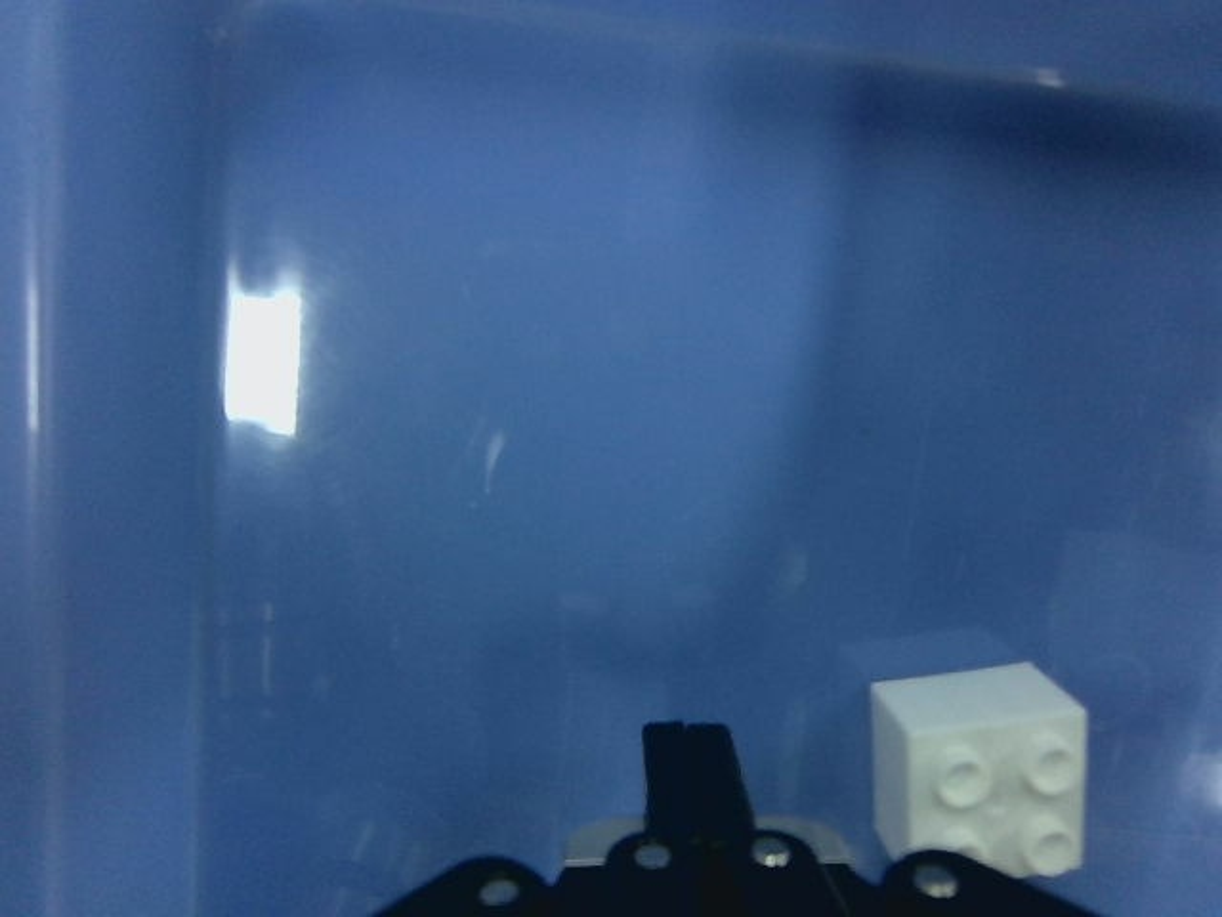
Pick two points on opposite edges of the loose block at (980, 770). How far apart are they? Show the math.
Real size ≈ 3.8 cm
Edge pixels: (873, 770), (1085, 770)
Size in the image = 1085 − 873 = 212 px
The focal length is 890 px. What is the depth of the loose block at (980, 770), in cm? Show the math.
Depth = focal length × real size / size in the image = 890 × 3.8 / 212 = 16.0 cm
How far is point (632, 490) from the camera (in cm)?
16.6
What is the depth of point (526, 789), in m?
0.184
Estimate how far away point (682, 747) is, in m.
0.142
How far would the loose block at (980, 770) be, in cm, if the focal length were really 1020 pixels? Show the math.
Depth = focal length × real size / size in the image = 1020 × 3.8 / 212 = 18.3 cm
